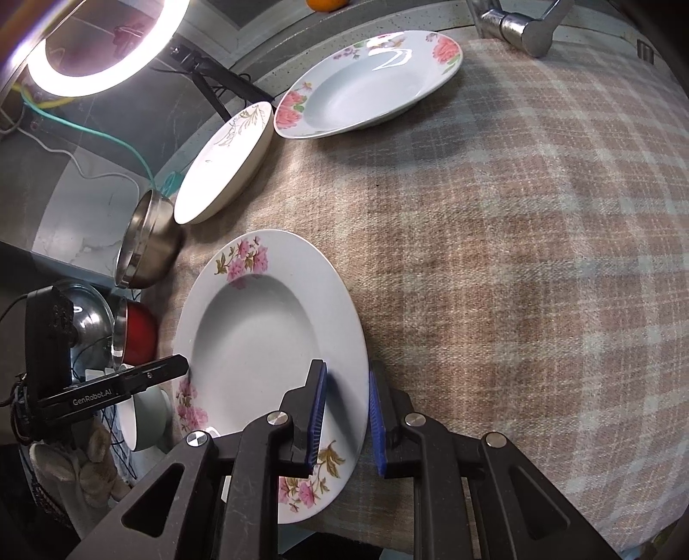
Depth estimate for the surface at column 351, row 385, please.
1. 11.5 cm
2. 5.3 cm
1. 11.5 cm
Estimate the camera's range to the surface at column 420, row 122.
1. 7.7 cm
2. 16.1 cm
2. 16.1 cm
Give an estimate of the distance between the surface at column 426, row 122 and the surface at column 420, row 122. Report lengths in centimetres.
0.5 cm
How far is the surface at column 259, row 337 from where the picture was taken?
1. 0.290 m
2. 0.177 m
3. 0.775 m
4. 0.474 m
2. 0.177 m
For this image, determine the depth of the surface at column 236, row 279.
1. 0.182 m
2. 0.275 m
1. 0.182 m
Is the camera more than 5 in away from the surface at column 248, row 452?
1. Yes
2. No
2. No
